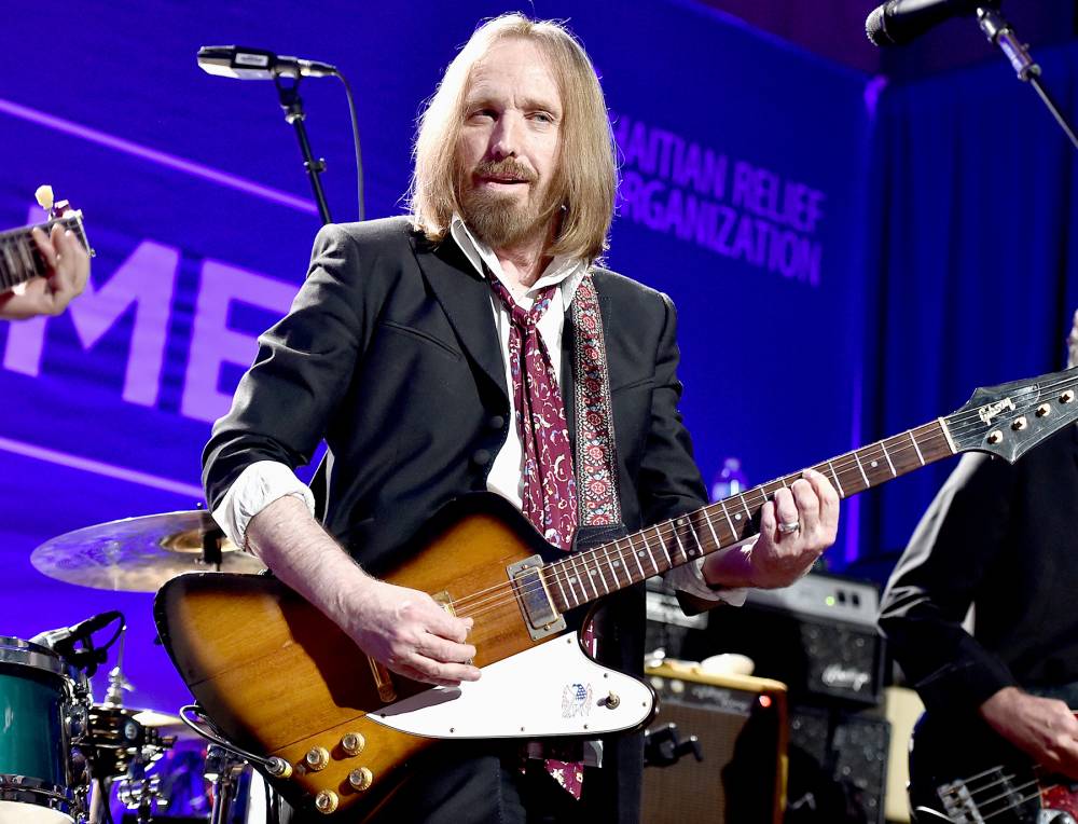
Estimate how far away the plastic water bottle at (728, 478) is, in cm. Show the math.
Edge pixels: (728, 457), (728, 496)
True span ~ 18.6 cm
Span in pixels = 496 - 457 = 39 px
Focal length ~ 1370 px
Distance = focal length * true span / span in pixels = 1370 * 18.6 / 39 = 653.4 cm
